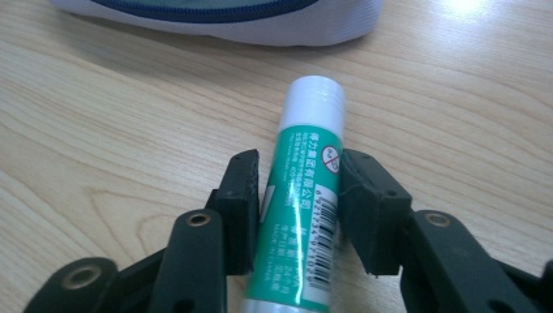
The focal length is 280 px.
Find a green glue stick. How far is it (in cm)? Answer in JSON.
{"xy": [303, 196], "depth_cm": 8.1}
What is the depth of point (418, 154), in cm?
12.1
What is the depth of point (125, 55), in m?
0.168
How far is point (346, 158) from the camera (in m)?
0.091
